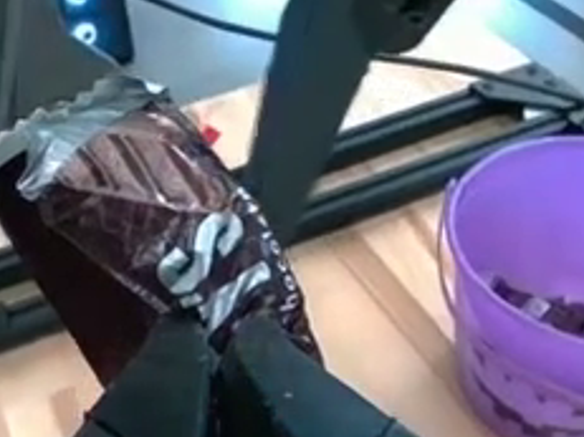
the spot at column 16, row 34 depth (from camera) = 12.2cm
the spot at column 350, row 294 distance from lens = 54.1cm
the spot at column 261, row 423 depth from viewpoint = 8.1cm
